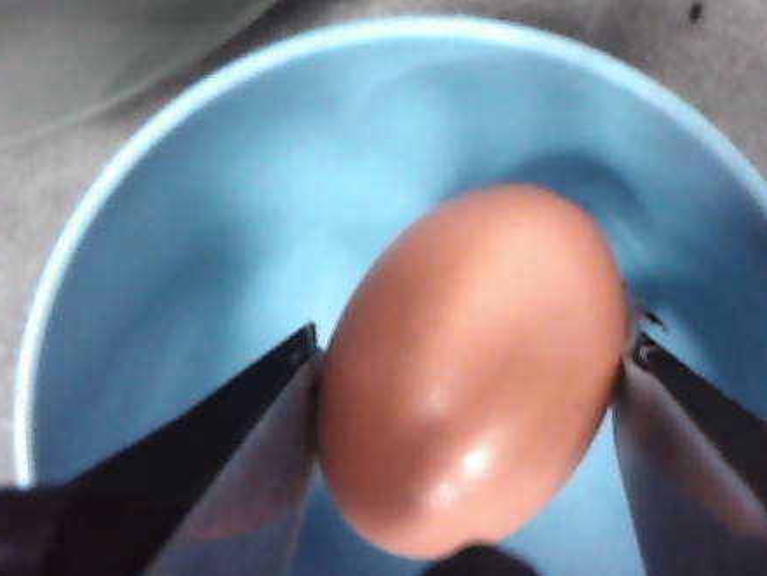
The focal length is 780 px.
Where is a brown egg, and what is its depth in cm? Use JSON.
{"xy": [472, 368], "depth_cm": 10.5}
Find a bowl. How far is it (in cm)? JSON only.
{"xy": [235, 221], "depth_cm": 14.0}
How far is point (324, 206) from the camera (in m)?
0.150
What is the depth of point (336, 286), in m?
0.158
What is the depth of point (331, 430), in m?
0.112
